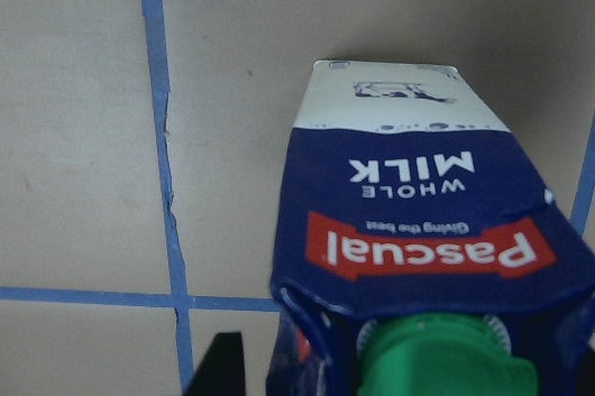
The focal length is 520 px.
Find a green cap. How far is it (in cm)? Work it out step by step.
Location: (437, 379)
Endpoints: (362, 369), (534, 369)
Span in the image = 534 - 362 = 172 px
True span ≈ 3.4 cm
Depth = focal length × true span / span in the image = 520 × 3.4 / 172 = 10.3 cm
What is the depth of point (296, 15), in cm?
26.4
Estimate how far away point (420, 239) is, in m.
0.127
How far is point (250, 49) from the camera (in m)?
0.270
